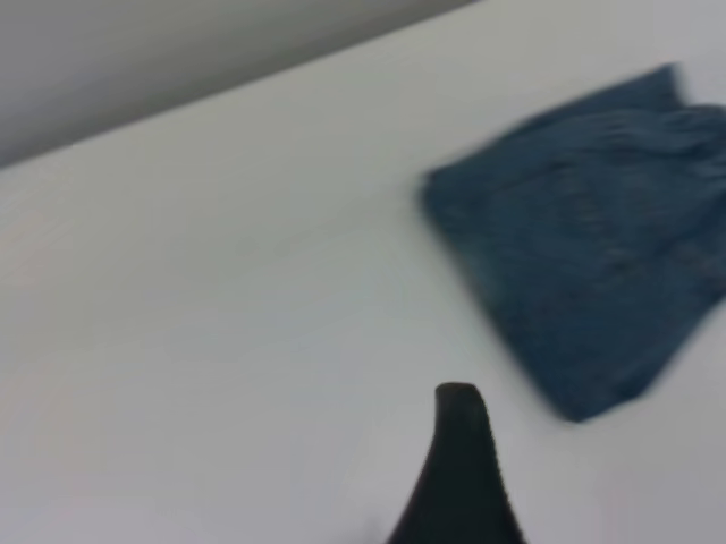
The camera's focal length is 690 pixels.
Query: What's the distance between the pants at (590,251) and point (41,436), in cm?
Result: 47.6 cm or so.
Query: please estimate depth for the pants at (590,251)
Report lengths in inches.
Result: 22.2 in.
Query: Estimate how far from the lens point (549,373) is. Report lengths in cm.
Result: Depth: 54.9 cm.
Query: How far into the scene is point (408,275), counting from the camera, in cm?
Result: 61.2 cm, roughly.
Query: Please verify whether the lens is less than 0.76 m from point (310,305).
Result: Yes
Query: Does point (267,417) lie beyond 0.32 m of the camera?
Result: Yes
